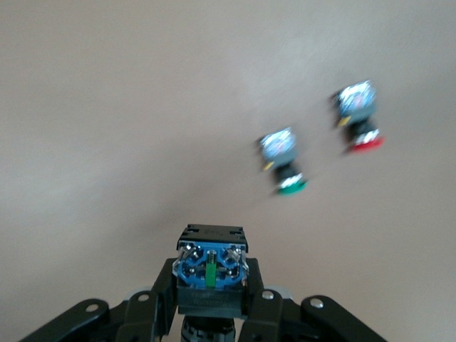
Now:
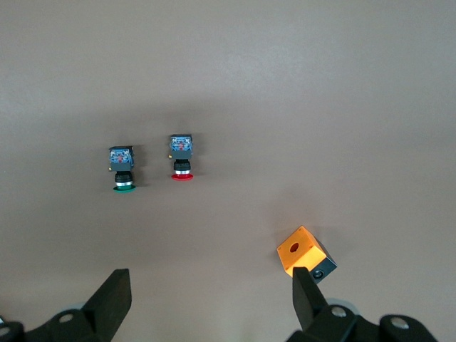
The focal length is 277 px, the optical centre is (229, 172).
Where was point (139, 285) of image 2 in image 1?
hidden
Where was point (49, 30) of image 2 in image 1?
[148, 17]
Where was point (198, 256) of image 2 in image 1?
[407, 256]
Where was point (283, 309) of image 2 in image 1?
out of view
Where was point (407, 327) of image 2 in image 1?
on the gripper
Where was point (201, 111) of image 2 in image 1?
[362, 48]
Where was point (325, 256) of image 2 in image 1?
out of view
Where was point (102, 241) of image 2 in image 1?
[274, 273]
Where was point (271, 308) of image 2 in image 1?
out of view
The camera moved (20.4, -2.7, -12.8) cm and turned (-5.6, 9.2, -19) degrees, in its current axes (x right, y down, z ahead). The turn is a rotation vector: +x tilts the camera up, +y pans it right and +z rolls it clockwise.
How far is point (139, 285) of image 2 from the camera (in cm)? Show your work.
Match in image 1: hidden, so can't triangulate
Depth by eye ~ 57.1 cm
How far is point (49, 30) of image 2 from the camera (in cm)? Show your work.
Match in image 1: (148, 17)
Lens distortion: small
With the camera's turn undone = (148, 17) rotated by (5.6, -9.2, 19) degrees = (158, -58)
Shift in x = 158 - 49 = 109 px
Pixels from centre = 158 - 229 = -71 px
Depth = (focal length * move right - pixels from centre * move ahead) / shift = (277 * 20.4 - (-71) * (-12.8)) / 109 = (5650.8 - 908.8) / 109 = 4742 / 109 = 43.5 cm
